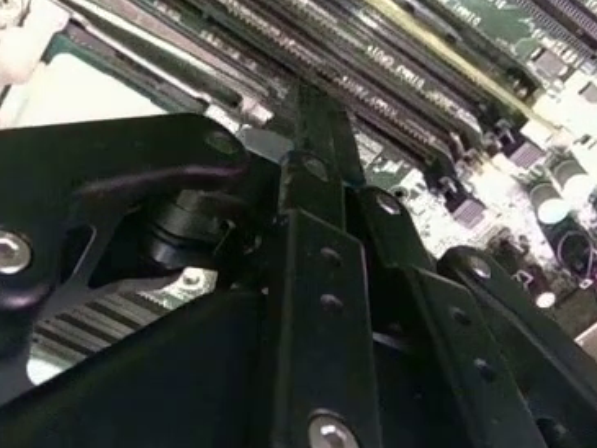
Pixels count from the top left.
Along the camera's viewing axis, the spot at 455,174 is 6.7 inches out.
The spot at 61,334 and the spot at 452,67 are 5.9 inches apart.
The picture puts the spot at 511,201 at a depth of 7.5 inches.
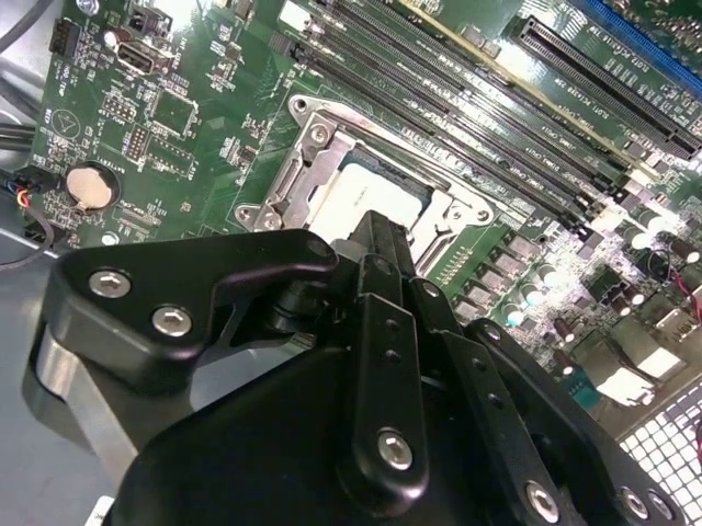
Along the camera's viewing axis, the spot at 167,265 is 3.2 inches out.
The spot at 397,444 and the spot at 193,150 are 6.6 inches apart.
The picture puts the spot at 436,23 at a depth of 6.5 inches.
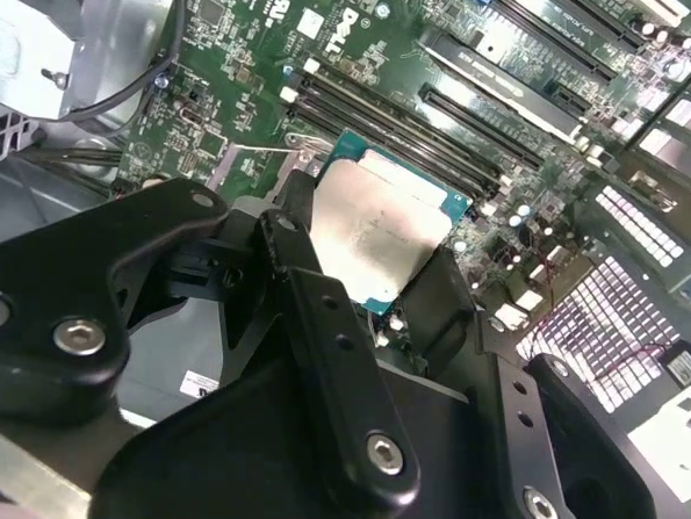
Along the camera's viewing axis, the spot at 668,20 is 9.8 inches out.
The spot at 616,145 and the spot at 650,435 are 7.0 inches apart.
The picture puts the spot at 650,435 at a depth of 8.6 inches.
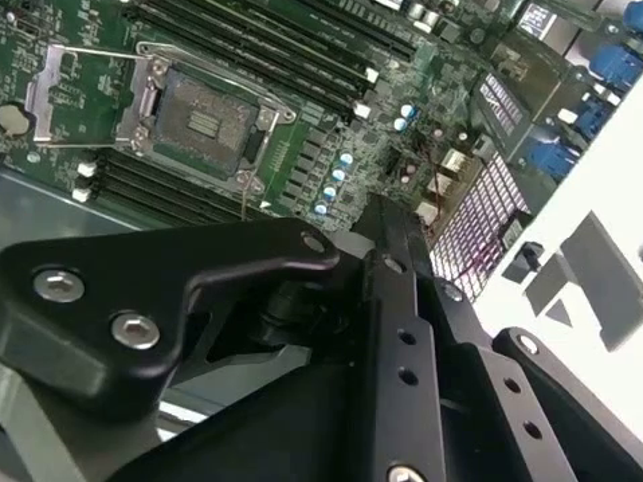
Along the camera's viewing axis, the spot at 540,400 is 4.0 inches out.
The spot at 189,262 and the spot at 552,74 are 7.6 inches apart.
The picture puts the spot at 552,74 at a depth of 8.7 inches.
